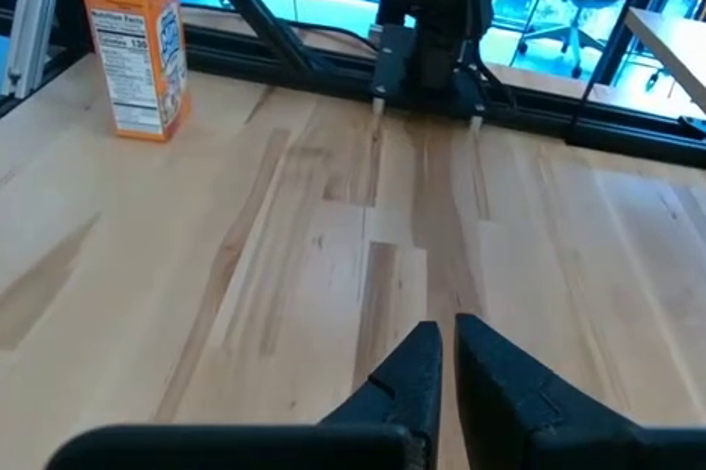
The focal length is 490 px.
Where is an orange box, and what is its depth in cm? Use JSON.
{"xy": [131, 2], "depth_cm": 34.0}
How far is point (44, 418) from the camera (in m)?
0.238
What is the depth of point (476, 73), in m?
0.561
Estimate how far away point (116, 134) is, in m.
0.415
